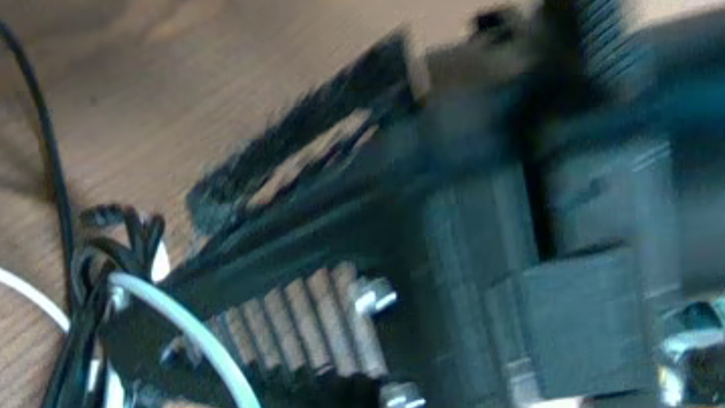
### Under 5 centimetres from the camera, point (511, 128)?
no

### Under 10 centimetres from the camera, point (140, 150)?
no

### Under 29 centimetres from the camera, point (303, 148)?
yes

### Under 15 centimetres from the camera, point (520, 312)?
yes

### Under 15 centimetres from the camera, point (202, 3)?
no

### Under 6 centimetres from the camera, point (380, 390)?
no

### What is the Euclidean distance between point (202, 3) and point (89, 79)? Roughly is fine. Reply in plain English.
They're about 9 centimetres apart.

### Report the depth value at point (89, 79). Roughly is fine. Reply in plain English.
The camera is 28 centimetres from point (89, 79).

